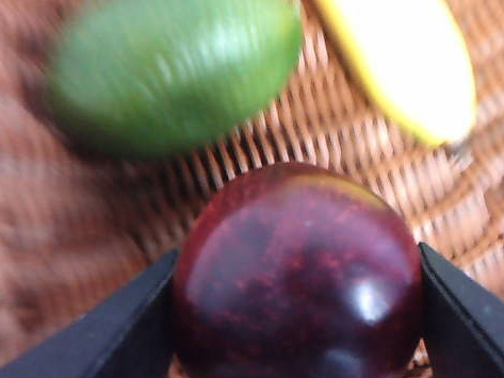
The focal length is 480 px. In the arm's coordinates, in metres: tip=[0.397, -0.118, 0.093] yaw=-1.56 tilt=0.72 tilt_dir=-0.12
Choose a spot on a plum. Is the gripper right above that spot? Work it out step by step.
Plum: at (297, 282)
Spot straight below the gripper: (303, 260)
Offset right in the picture ≈ -0.005 m
Offset up in the picture ≈ -0.008 m
Picture right, in the arm's axes = (cos(yaw), sin(yaw)) = (cos(-1.56), sin(-1.56)) = (0.011, -1.000)
Picture up, in the arm's axes = (-sin(yaw), cos(yaw)) = (1.000, 0.011)
Move = offset right · picture right + offset up · picture up = -0.005 · (0.011, -1.000) + (-0.008) · (1.000, 0.011) = (-0.008, 0.005) m
Goal = tip + move = (0.397, -0.118) + (-0.008, 0.005) = (0.389, -0.113) m
Length of the move = √((-0.008)² + 0.005²) = 0.009 m
Lined up (within 0.02 m)? 0.009 < 0.02, so yes
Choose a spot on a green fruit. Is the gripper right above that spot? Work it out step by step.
Green fruit: at (175, 59)
Spot straight below the gripper: (303, 260)
Offset right in the picture ≈ -0.037 m
Offset up in the picture ≈ 0.056 m
Picture right, in the arm's axes = (cos(yaw), sin(yaw)) = (cos(-1.56), sin(-1.56)) = (0.011, -1.000)
Picture up, in the arm's axes = (-sin(yaw), cos(yaw)) = (1.000, 0.011)
Move = offset right · picture right + offset up · picture up = -0.037 · (0.011, -1.000) + 0.056 · (1.000, 0.011) = (0.056, 0.038) m
Goal = tip + move = (0.397, -0.118) + (0.056, 0.038) = (0.453, -0.080) m
Length of the move = √(0.056² + 0.038²) = 0.068 m
Lined up (within 0.02 m)? 0.068 ≥ 0.02, so no
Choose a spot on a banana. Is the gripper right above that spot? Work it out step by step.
Banana: at (377, 16)
Spot straight below the gripper: (303, 260)
Offset right in the picture ≈ 0.028 m
Offset up in the picture ≈ 0.085 m
Picture right, in the arm's axes = (cos(yaw), sin(yaw)) = (cos(-1.56), sin(-1.56)) = (0.011, -1.000)
Picture up, in the arm's axes = (-sin(yaw), cos(yaw)) = (1.000, 0.011)
Move = offset right · picture right + offset up · picture up = 0.028 · (0.011, -1.000) + 0.085 · (1.000, 0.011) = (0.085, -0.027) m
Goal = tip + move = (0.397, -0.118) + (0.085, -0.027) = (0.482, -0.145) m
Length of the move = √(0.085² + (-0.027)²) = 0.089 m
Lined up (within 0.02 m)? 0.089 ≥ 0.02, so no
